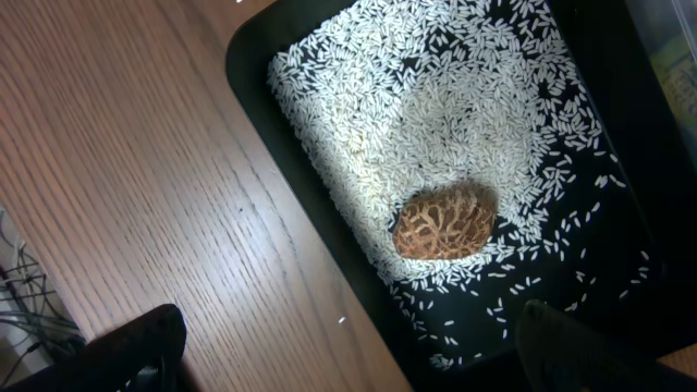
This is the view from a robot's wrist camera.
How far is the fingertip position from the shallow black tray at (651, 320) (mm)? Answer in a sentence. The distance separating the shallow black tray at (651, 320) from the fingertips is 236 mm.
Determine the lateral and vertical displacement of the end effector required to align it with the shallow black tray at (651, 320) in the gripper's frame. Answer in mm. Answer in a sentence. Aligning the claw with the shallow black tray at (651, 320) in the end effector's frame takes 193 mm to the right and 97 mm down.
